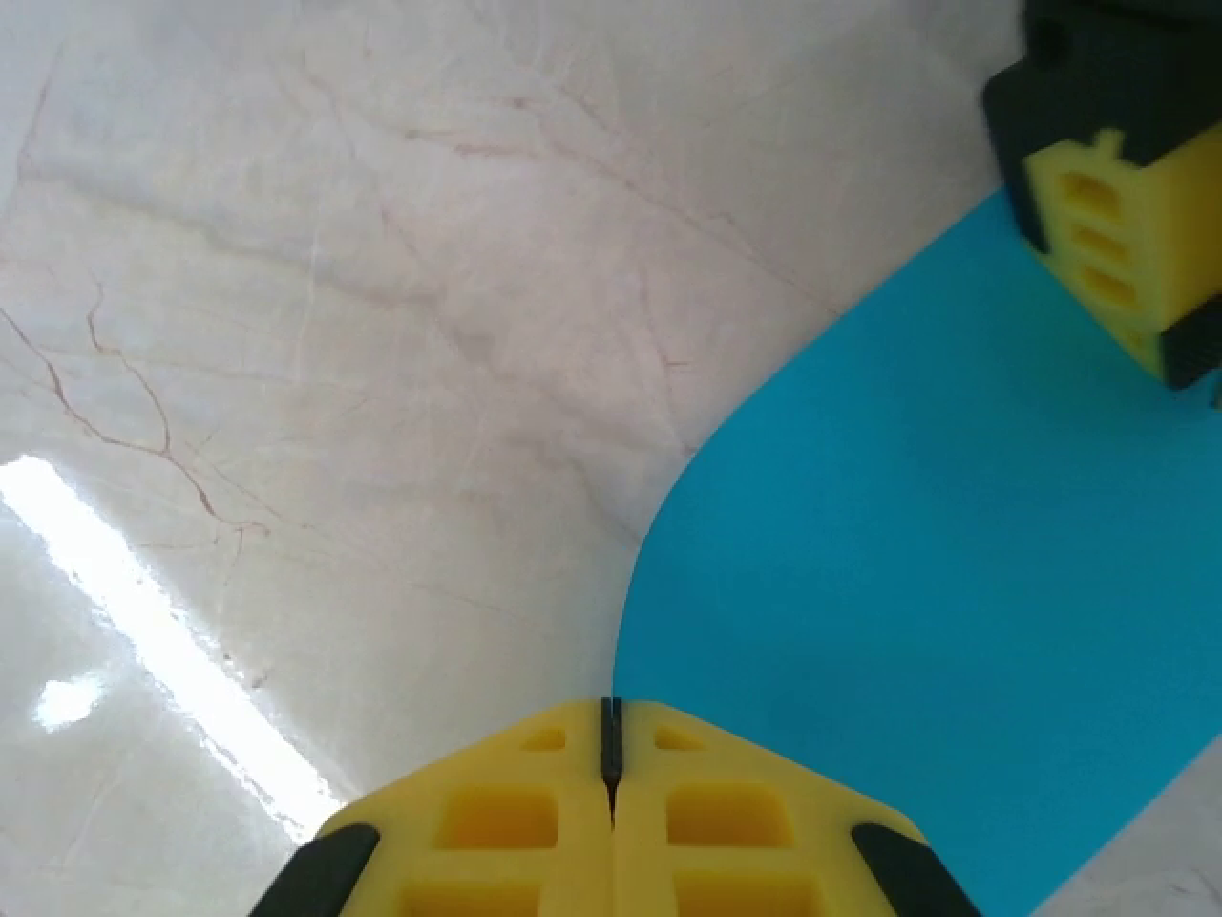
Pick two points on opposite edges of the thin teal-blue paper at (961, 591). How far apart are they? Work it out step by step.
Physical size ≈ 9.7 cm
Edges: (756, 394), (1163, 786)
Apparent size = √((1163 - 756)² + (786 - 394)²) = 565 px
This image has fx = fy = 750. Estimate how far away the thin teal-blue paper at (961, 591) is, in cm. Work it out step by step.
Depth = focal length · physical size / apparent size = 750 · 9.7 / 565 = 12.9 cm
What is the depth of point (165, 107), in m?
0.118
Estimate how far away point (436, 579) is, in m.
0.119
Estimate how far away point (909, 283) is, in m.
0.127
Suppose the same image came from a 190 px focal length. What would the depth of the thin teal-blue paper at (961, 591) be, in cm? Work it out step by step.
Depth = focal length · physical size / apparent size = 190 · 9.7 / 565 = 3.3 cm
